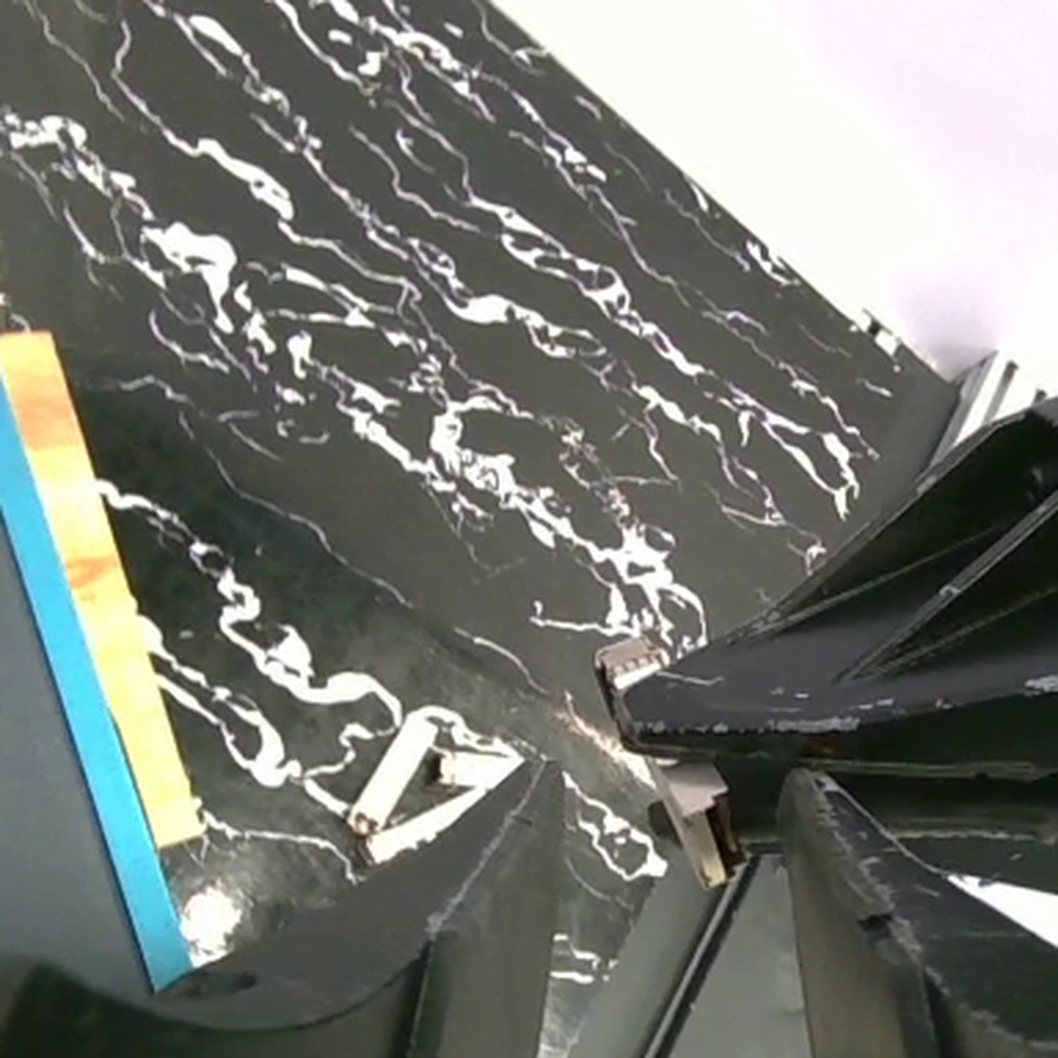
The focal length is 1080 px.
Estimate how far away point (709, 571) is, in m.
0.588
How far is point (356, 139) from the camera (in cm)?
56.0
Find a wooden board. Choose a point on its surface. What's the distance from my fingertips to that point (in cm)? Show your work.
Where the fingertips would meet: at (673, 794), depth ≈ 14.9 cm
Wooden board: at (42, 409), depth ≈ 44.2 cm
Ahead = object depth - fingertip depth = 44.2 - 14.9 = 29.3 cm
Right of the fingertips ≈ -26.6 cm
Down from the fingertips ≈ -12.1 cm
Total distance = sqrt(ahead^2 + right^2 + down^2) = sqrt(29.3^2 + (-26.6)^2 + (-12.1)^2) = 41.4 cm
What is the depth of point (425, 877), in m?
0.100
